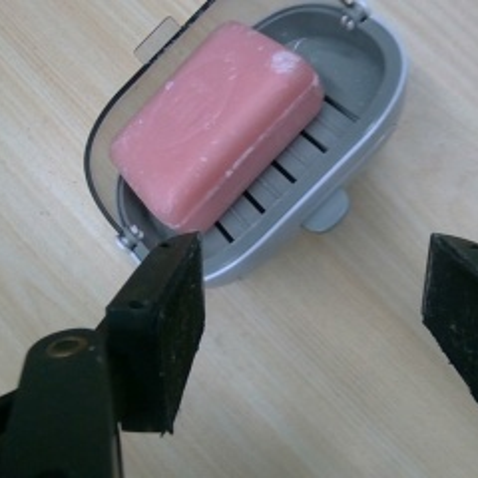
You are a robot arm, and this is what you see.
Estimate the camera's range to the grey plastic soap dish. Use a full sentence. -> From where the picture was taken, the grey plastic soap dish is about 16.3 centimetres away.
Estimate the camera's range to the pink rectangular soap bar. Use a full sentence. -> From where the picture was taken, the pink rectangular soap bar is about 16.3 centimetres away.
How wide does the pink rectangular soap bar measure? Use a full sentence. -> The width across the pink rectangular soap bar works out to 5.2 centimetres.
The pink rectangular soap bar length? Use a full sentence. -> The overall length of the pink rectangular soap bar works out to 7.9 centimetres.
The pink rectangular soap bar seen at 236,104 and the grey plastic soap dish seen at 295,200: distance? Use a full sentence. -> A string stretched from the pink rectangular soap bar seen at 236,104 to the grey plastic soap dish seen at 295,200 would measure 4.2 centimetres.
